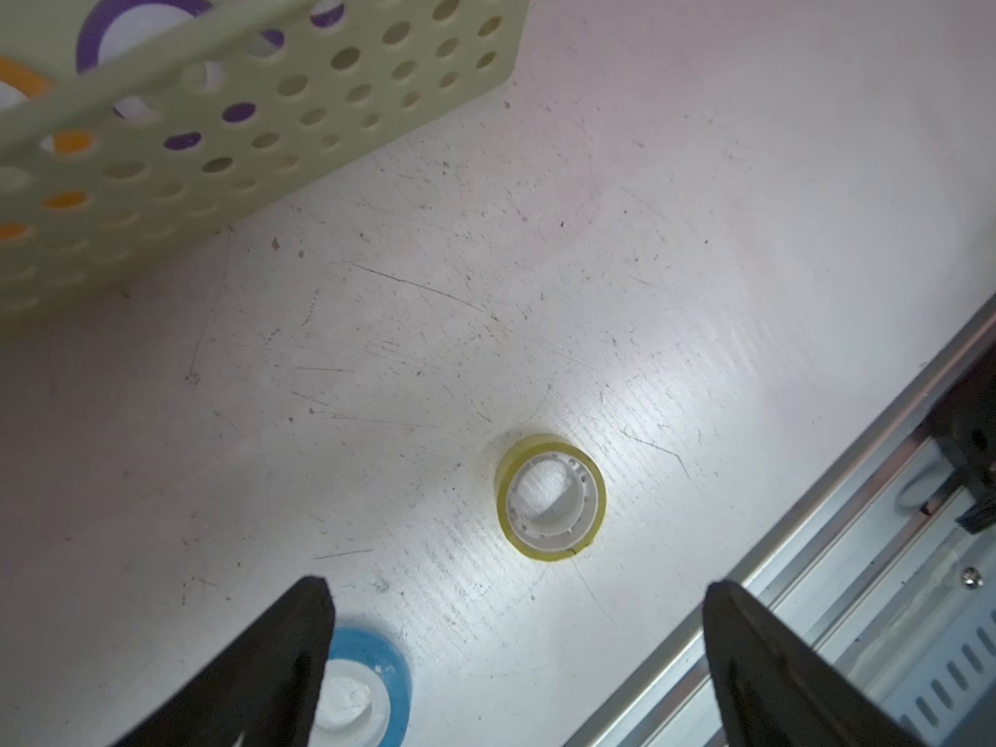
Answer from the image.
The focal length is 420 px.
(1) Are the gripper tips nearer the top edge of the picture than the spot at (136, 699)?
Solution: yes
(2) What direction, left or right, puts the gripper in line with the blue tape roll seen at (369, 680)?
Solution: left
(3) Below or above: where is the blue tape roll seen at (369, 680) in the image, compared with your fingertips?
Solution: below
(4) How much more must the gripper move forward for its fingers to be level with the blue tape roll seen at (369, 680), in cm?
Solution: roughly 3 cm
